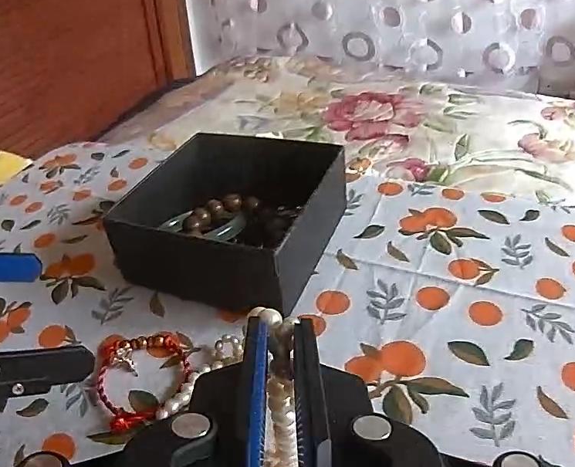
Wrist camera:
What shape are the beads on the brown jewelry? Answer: The brown beads are round.
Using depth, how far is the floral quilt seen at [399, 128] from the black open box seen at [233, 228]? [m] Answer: about 0.882 metres
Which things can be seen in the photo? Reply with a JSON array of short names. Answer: ["black box", "brown beaded jewelry", "red bracelet", "string of pearl-like beads", "gripper jaws", "orange-print cloth", "floral fabric", "ring-patterned fabric", "brown wooden surface"]
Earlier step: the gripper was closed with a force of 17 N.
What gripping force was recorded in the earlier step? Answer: 17 N
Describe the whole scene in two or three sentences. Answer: An open black box holding beaded jewelry sits on a white cloth printed with oranges and leaves. A red bracelet lies on the cloth in front of it, and gripper jaws hold a strand of pearl-like beads. Behind are a flower-patterned fabric, a pale curtain-like fabric with rings on it, and a brown wooden surface.
